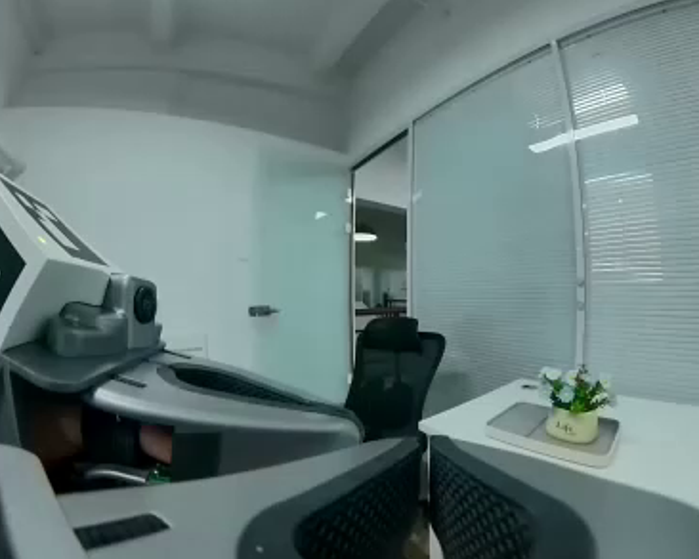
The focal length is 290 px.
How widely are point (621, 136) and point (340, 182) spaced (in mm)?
2371

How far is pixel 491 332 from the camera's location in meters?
1.317

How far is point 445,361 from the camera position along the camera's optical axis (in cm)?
159.9

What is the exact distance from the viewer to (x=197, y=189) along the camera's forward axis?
2310mm

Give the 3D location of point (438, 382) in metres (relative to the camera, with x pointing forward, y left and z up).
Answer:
(1.655, -0.526, -0.640)

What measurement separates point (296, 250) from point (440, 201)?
1.377 m

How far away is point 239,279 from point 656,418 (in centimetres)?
262.4

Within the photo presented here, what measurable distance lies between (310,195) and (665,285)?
8.664 ft

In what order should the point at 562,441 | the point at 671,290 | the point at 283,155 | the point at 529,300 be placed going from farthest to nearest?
the point at 283,155 > the point at 529,300 > the point at 671,290 > the point at 562,441

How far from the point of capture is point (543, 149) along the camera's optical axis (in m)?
1.084

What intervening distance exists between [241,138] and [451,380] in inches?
100.79

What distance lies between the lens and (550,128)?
3.436 ft

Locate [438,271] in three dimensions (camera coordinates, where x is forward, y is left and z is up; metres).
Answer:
(1.692, -0.529, 0.051)

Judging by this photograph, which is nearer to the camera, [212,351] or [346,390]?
[212,351]

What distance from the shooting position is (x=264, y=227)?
251.2 cm

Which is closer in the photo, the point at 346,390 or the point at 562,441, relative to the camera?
the point at 562,441

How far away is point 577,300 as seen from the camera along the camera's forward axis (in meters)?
0.913

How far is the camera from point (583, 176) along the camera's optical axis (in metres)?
0.919

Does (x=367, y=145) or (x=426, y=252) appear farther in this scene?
(x=367, y=145)

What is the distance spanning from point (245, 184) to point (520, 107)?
213.9cm

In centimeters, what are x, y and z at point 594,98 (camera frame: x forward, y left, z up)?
(84.6, -98.6, 82.7)

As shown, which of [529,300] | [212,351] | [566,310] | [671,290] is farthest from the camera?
[212,351]

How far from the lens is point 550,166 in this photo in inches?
41.48
